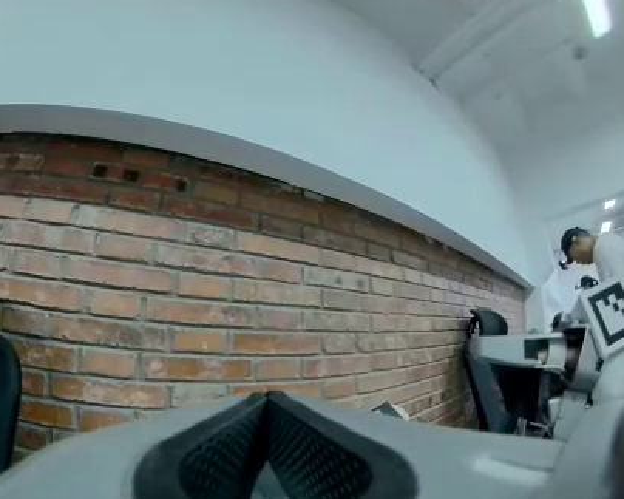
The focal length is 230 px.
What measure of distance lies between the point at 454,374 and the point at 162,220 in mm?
1250

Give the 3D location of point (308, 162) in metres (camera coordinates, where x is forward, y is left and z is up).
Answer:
(0.536, 0.006, 0.201)

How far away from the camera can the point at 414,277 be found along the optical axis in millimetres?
883

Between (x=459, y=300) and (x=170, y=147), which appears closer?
(x=170, y=147)

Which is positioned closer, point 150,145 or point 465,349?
point 150,145

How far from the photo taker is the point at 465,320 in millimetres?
1067

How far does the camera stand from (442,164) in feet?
3.436

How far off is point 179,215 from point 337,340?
0.507 metres

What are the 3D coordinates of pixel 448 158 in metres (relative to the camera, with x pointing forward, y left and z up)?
(1.144, -0.712, 0.478)

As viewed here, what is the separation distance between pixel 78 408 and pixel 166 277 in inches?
12.75

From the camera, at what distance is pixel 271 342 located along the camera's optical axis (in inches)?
19.61

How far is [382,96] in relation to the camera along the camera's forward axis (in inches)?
36.37

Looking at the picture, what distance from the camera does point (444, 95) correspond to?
171.2 centimetres

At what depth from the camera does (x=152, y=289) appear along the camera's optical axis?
39.0cm

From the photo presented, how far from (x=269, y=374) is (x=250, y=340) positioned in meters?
0.092

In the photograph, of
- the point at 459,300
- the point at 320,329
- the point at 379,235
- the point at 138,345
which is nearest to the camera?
the point at 138,345

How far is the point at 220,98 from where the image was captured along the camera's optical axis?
45.6 centimetres

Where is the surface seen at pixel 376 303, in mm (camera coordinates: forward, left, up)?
(722, -205, -166)

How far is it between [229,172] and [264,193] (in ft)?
0.355

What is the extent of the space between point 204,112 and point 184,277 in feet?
1.154

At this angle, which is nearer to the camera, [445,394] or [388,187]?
[388,187]

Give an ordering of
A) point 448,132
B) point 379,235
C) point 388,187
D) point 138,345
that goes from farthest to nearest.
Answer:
point 448,132 → point 379,235 → point 388,187 → point 138,345

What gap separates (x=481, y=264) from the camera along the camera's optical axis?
1.363 m
